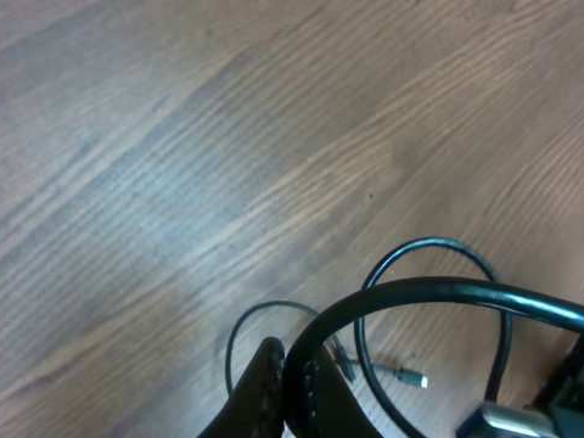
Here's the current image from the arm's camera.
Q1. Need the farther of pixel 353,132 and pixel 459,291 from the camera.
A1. pixel 353,132

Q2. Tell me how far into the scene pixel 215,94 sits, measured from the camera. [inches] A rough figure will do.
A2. 14 in

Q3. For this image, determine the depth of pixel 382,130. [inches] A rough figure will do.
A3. 16 in

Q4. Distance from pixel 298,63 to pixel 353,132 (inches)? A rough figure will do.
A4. 3 in

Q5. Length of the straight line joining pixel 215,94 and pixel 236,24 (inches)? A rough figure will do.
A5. 3 in

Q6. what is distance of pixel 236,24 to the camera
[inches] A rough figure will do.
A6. 15 in

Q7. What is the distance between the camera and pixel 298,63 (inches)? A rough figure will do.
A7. 15 in

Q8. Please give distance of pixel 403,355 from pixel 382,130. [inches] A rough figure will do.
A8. 9 in

